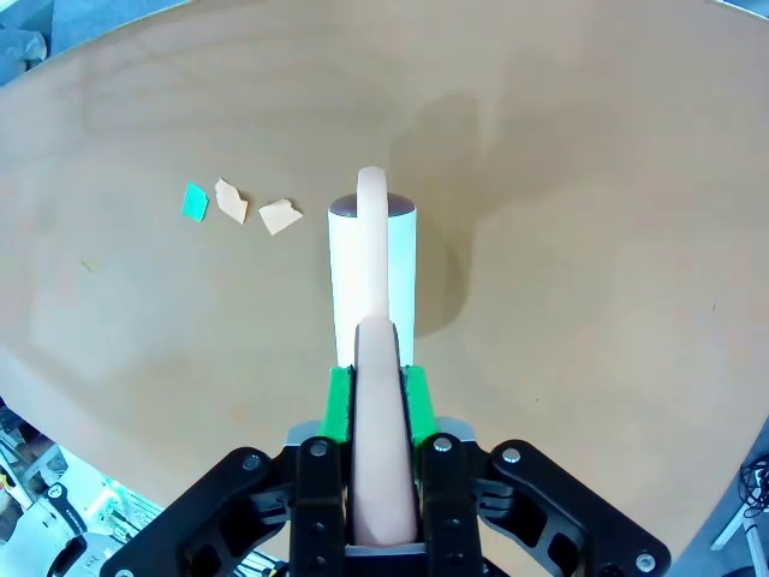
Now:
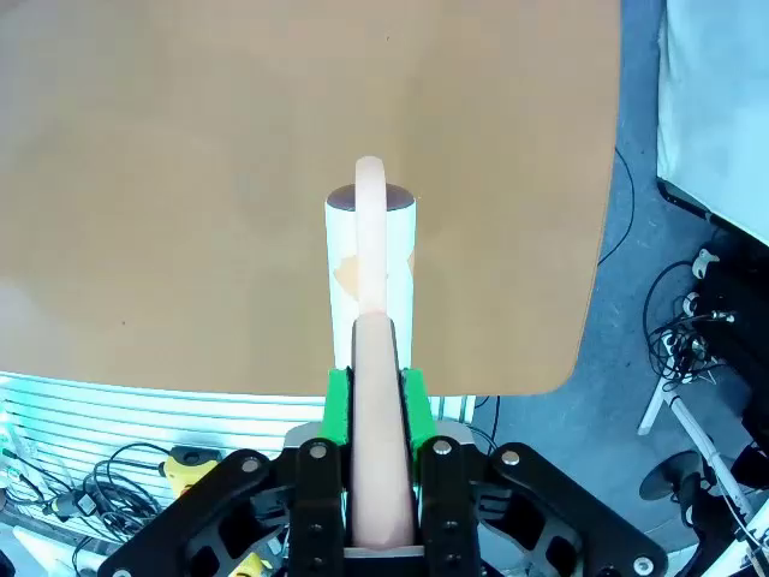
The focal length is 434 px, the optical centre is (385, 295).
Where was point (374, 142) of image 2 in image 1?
hidden
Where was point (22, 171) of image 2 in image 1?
[144, 374]
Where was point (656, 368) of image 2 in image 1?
[742, 495]
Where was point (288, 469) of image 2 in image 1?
on the gripper
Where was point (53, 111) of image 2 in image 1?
[172, 342]
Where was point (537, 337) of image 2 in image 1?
out of view
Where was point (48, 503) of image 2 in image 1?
hidden
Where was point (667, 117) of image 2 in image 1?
out of view
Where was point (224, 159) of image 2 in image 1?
hidden
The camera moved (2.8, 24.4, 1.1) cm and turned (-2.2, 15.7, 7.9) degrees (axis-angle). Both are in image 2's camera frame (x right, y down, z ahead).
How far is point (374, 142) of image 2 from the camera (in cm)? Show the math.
Match in image 1: hidden, so can't triangulate
Depth ~ 33.3 cm
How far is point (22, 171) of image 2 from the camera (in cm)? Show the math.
Match in image 1: (144, 374)
Lens distortion: too large to triangulate
Depth ~ 32.4 cm
